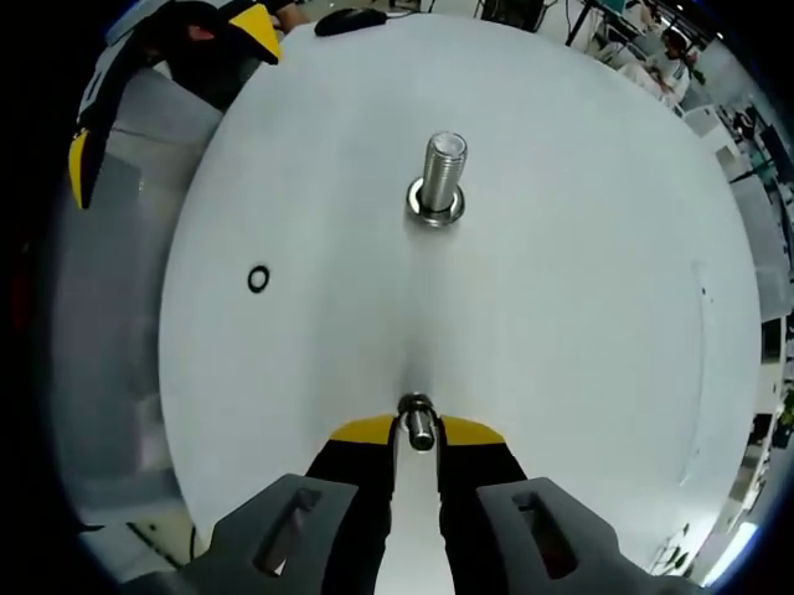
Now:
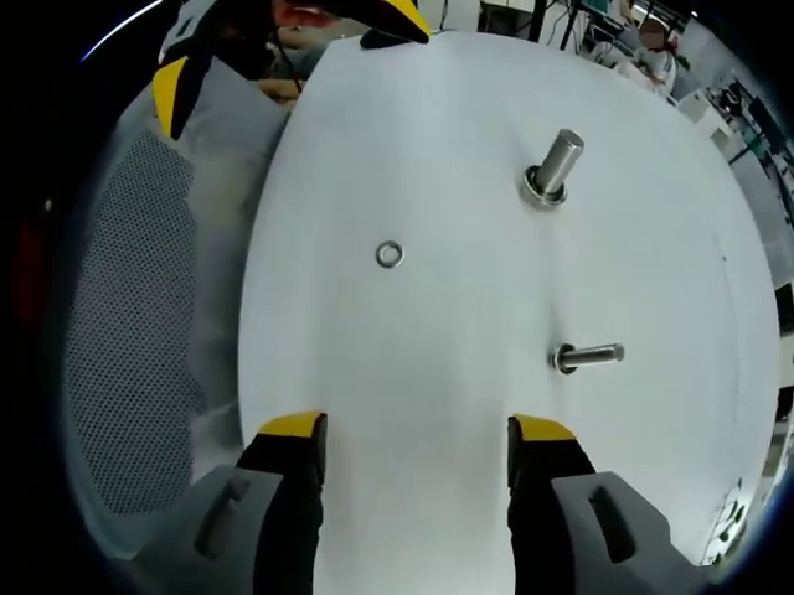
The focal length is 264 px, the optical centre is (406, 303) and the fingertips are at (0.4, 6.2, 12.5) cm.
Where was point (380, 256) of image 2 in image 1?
[251, 280]
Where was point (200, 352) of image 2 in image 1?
[138, 344]
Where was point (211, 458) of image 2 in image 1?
[150, 433]
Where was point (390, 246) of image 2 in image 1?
[260, 270]
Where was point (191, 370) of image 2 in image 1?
[133, 359]
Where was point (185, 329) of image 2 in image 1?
[127, 321]
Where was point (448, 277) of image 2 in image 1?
[305, 306]
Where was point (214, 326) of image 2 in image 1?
[147, 321]
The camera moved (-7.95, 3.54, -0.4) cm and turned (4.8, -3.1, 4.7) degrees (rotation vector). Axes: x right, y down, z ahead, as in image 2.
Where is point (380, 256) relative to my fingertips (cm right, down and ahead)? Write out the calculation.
In image 1: (251, 280)
Lens distortion: too large to triangulate
Estimated depth ≈ 16.9 cm
Right of the camera = (x - centre x) · depth / focal length = (380 - 406) · 16.9 / 264 = -1.7 cm
Down from the camera = (y - centre y) · depth / focal length = (256 - 303) · 16.9 / 264 = -3.0 cm
Offset = (right, down, depth) - fingertips = (-1.7, -3.0, 16.9) - (0.4, 6.2, 12.5) = (-2.1, -9.2, 4.4) cm
If I closed now, would that point be between the fingertips? no
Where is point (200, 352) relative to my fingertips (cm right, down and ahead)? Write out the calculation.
In image 1: (138, 344)
Lens distortion: too large to triangulate
Estimated depth ≈ 15.1 cm
Right of the camera ≈ -15.5 cm
Down from the camera ≈ 3.7 cm
Offset = (right, down, depth) - fingertips = (-15.5, 3.7, 15.1) - (0.4, 6.2, 12.5) = (-15.9, -2.5, 2.6) cm
If I closed now, would that point be between the fingertips? no
